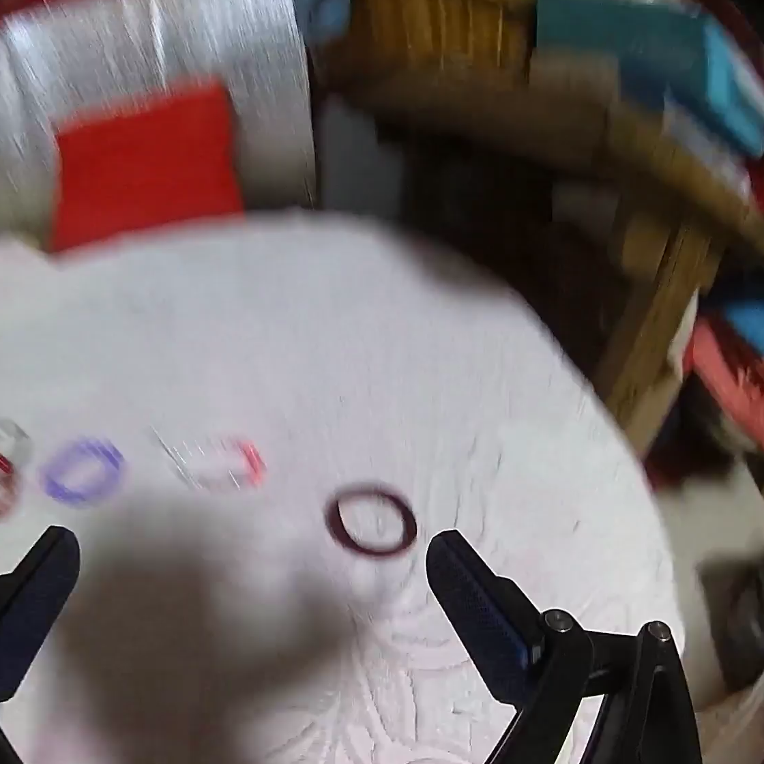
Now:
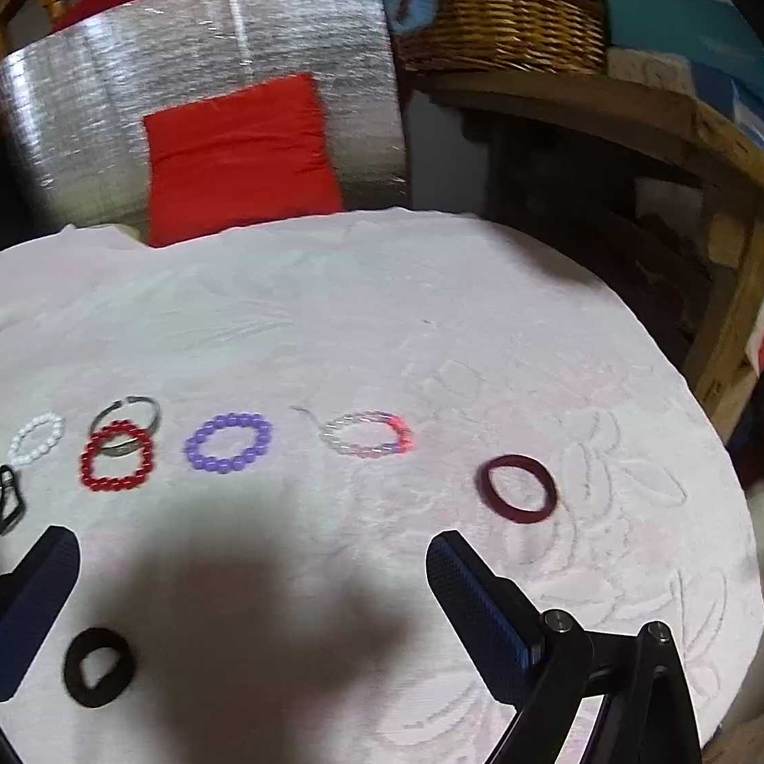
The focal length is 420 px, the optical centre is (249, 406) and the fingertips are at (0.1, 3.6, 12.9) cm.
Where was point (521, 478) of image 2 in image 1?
[376, 511]
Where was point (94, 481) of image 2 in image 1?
out of view
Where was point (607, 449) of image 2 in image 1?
[485, 475]
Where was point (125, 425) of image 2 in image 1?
out of view
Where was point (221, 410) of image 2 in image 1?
[80, 439]
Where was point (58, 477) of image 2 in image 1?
out of view
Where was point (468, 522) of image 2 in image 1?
[314, 559]
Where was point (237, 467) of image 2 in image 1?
[91, 501]
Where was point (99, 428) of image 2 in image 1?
out of view
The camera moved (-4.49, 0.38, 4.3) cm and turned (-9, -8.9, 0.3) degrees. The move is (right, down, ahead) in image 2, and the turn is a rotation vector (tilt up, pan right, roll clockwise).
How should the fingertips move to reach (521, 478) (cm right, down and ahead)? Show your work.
In image 1: (376, 511)
Lens distortion: too large to triangulate
Depth by eye ≈ 21.8 cm
Right of the camera ≈ 16.9 cm
Down from the camera ≈ 4.5 cm
Offset = (right, down, depth) − fingertips = (16.9, 4.5, 21.8) − (0.1, 3.6, 12.9) = (16.8, 0.9, 8.9) cm
If I closed now, would that point be between the fingertips? no
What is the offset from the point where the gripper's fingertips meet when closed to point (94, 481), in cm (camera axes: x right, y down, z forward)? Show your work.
In image 1: out of view, so can't triangulate
Depth by eye ≈ 28.6 cm
Right of the camera ≈ -11.2 cm
Down from the camera ≈ 5.4 cm
Offset = (right, down, depth) − fingertips = (-11.2, 5.4, 28.6) − (0.1, 3.6, 12.9) = (-11.3, 1.8, 15.7) cm
If I closed now, would that point be between the fingertips? no
